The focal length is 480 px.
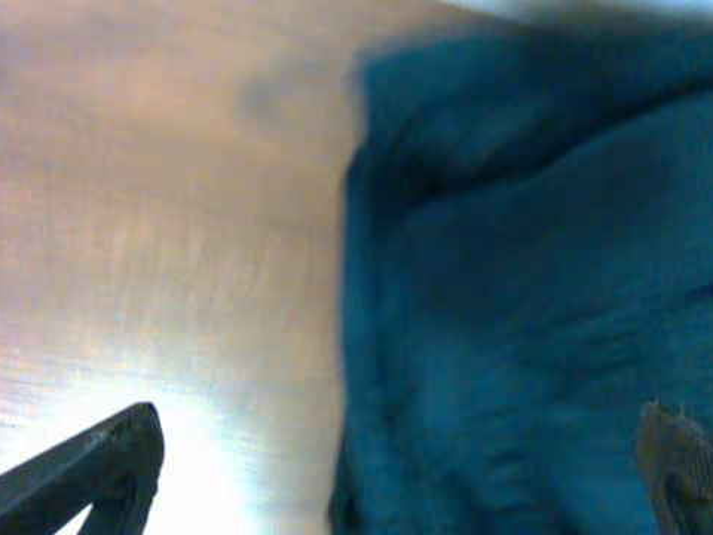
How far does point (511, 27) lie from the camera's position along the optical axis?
0.261 m

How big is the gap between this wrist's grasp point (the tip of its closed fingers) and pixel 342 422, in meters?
0.162

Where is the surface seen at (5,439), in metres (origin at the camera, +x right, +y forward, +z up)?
(-0.164, 0.238, -0.080)

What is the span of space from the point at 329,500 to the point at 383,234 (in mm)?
139

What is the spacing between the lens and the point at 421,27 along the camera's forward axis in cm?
26.3

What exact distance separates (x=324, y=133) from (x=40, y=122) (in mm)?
137

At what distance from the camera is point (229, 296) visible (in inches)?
9.78

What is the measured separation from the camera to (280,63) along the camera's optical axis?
0.256 m

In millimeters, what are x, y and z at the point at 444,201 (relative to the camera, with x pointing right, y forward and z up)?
(47, 254, 35)

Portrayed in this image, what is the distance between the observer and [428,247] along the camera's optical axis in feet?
0.830

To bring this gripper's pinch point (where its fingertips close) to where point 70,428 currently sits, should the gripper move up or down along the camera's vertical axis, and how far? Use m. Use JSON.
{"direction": "down", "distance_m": 0.042}

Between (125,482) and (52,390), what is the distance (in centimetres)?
18.5

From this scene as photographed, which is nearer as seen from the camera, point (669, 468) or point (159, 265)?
point (669, 468)

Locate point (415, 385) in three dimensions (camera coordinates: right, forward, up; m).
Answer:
(0.030, 0.243, -0.060)

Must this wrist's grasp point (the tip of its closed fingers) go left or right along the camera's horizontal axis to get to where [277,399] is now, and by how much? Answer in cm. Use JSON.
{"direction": "left", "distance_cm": 4.7}

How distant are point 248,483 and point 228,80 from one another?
205mm

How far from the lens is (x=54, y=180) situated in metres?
0.245

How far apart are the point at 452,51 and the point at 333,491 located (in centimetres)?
24.0

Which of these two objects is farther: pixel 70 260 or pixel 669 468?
pixel 70 260

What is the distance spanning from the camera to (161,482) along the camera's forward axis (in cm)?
24.2

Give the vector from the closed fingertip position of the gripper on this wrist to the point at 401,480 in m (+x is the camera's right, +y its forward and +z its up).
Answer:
(0.015, 0.140, -0.070)

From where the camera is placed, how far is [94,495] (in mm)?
80

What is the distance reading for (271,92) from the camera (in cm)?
25.5

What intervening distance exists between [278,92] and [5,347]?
0.180m
